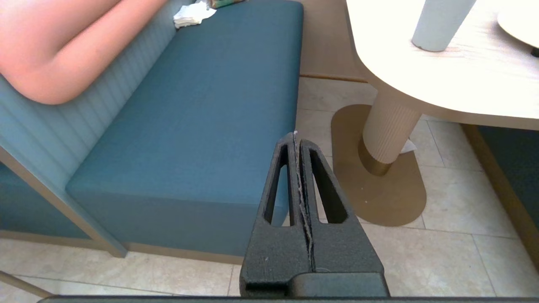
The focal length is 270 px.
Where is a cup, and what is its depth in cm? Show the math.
Position in the image: (439, 22)
Opposite edges: (420, 14), (458, 28)
Apparent size = √((458 − 420)² + (28 − 14)²) = 40 px
Actual size ≈ 6.4 cm
Depth = focal length × actual size ÷ apparent size = 270 × 6.4 ÷ 40 = 43.2 cm
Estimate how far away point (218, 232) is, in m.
0.69
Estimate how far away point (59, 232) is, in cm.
73.4
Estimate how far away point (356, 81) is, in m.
1.61
